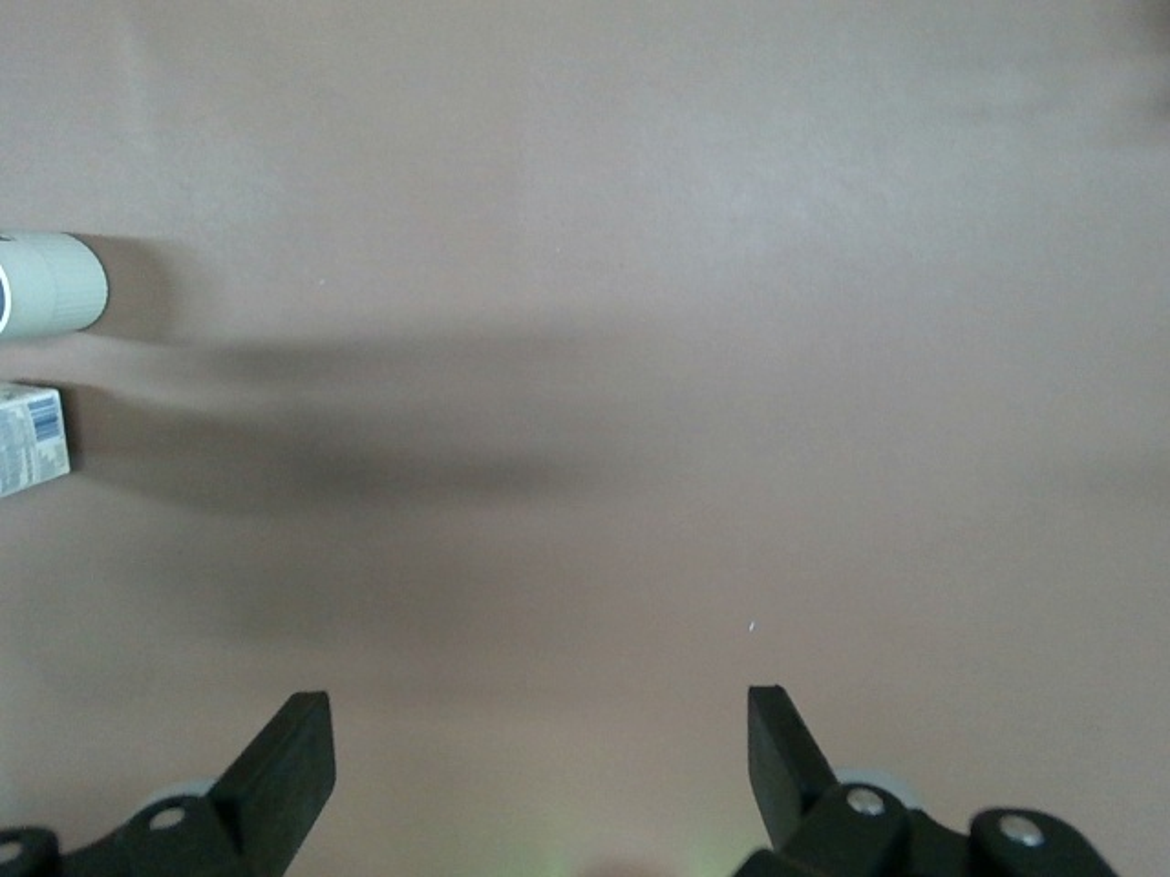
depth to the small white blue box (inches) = 20.7
